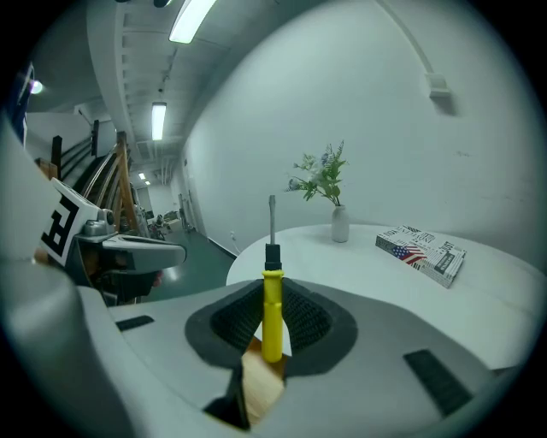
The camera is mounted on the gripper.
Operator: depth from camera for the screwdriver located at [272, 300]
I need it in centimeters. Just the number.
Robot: 10.2
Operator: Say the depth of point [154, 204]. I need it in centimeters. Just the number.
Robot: 323.2
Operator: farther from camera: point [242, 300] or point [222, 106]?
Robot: point [222, 106]
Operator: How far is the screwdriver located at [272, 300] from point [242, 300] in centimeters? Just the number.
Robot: 3.6
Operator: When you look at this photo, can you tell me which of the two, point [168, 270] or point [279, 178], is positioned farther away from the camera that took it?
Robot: point [168, 270]
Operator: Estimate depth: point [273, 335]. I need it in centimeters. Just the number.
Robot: 9.5
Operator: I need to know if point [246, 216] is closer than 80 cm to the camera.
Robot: nope
